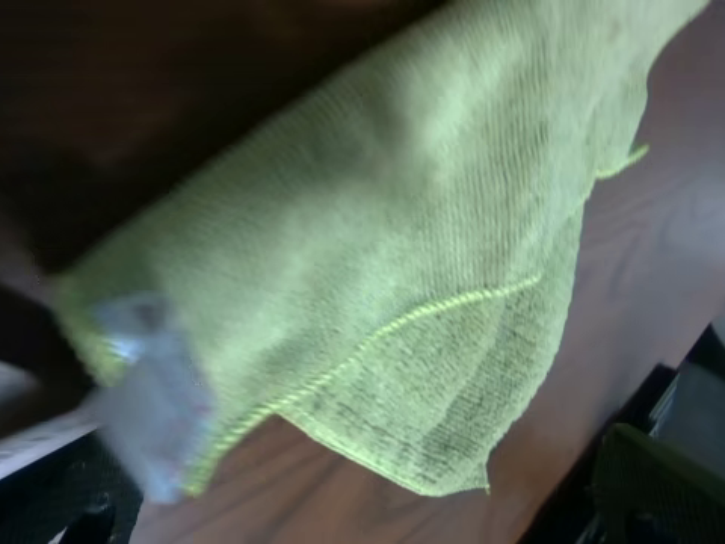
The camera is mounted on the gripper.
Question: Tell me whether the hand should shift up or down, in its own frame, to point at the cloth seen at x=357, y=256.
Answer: up

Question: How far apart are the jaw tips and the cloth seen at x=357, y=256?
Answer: 0.049 m

